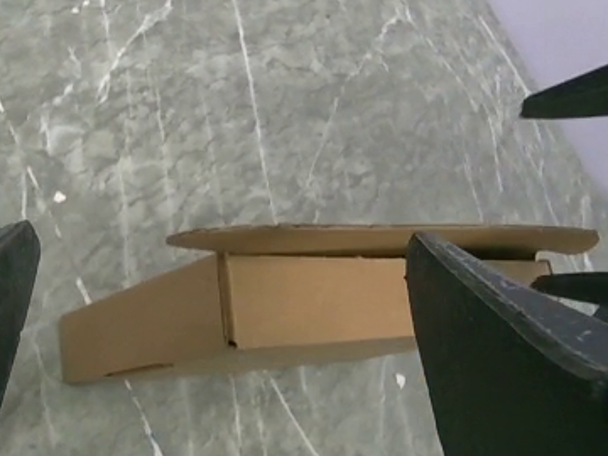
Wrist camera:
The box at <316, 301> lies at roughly 23.1 centimeters from the camera.
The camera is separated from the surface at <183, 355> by 22.6 centimeters.
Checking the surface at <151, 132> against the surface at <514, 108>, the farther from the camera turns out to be the surface at <514, 108>.
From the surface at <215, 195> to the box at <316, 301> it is 17.7 centimeters.
